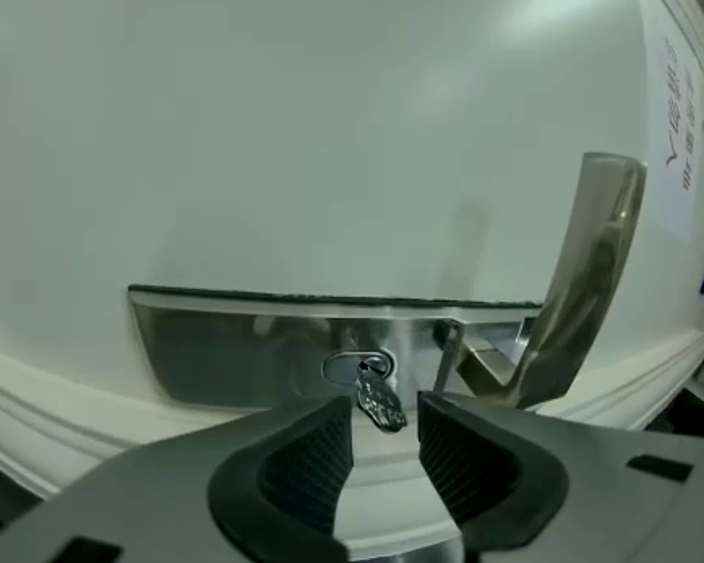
(1) What's the distance to the steel lock plate at (x=219, y=344) from the camera position (inches)? Answer in a sentence.
Solution: The steel lock plate at (x=219, y=344) sits 4.6 in from the camera.
(2) the depth at the point at (x=484, y=258) (inches)? Answer in a sentence.
Solution: The distance from the camera to the point at (x=484, y=258) is 4.9 in.
(3) Is the point at (x=198, y=103) nearer the camera than the point at (x=424, y=297), or is it the reverse? Answer in a sentence.
Solution: Between the point at (x=198, y=103) and the point at (x=424, y=297), the one closer to the camera is the point at (x=198, y=103).
(4) Would the point at (x=407, y=223) be more than 6.5 in from the camera in this shot? Reply YES or NO.
Solution: NO
(5) Estimate the camera's range to the point at (x=313, y=159). (Unit: inches) Answer in a sentence.
Solution: The range from the camera to the point at (x=313, y=159) is 3.9 in.
(6) How far away does the point at (x=213, y=86) sit from the point where this was shot (inches)? Answer in a sentence.
Solution: The estimated depth of the point at (x=213, y=86) from the camera is 3.3 in.
(7) Distance, the steel lock plate at (x=219, y=344) to the point at (x=198, y=103) (inches)? Answer in a sentence.
Solution: The steel lock plate at (x=219, y=344) and the point at (x=198, y=103) sit about 4.5 in from each other.
(8) Find the distance between the point at (x=438, y=476) and the camera. (Unit: inches) Answer in a sentence.
Solution: Looking through the camera, the point at (x=438, y=476) is about 3.2 in away.
